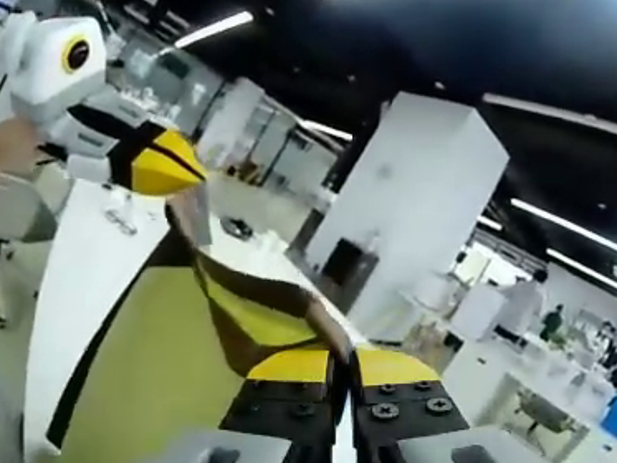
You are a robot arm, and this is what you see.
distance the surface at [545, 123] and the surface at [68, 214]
3.44 meters.
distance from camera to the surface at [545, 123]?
2.54 meters.
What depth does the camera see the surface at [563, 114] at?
2.16 meters.
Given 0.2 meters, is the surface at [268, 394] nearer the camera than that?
Yes.
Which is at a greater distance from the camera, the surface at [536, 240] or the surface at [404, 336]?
The surface at [536, 240].
